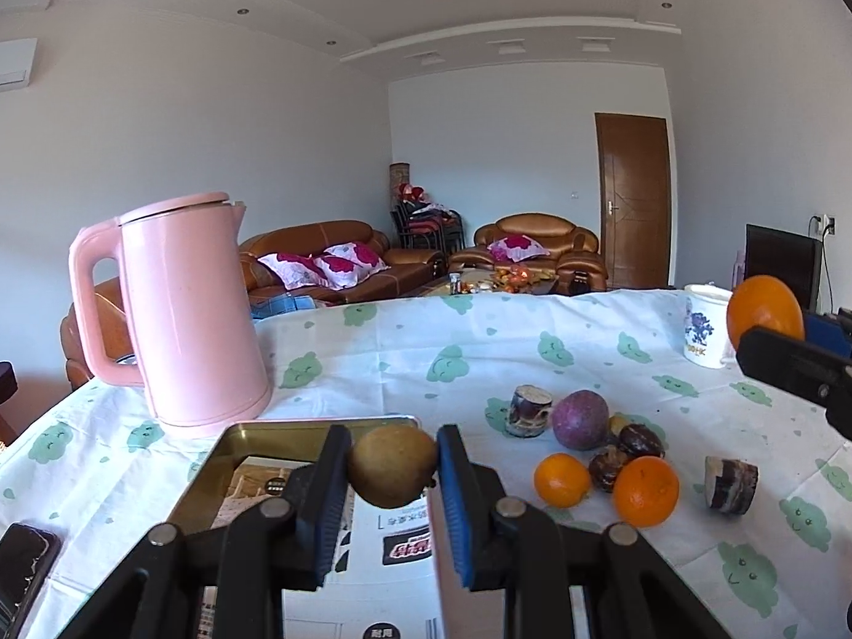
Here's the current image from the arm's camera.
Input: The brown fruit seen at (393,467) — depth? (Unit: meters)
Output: 0.100 meters
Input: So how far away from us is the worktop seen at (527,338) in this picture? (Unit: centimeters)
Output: 47.1 centimeters
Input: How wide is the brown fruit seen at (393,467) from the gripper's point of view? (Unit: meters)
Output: 0.024 meters
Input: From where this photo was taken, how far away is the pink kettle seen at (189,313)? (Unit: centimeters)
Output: 30.8 centimeters
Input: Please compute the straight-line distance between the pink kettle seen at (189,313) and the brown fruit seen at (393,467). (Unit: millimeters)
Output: 286 millimeters
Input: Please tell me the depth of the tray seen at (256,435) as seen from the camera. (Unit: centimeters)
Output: 27.5 centimeters
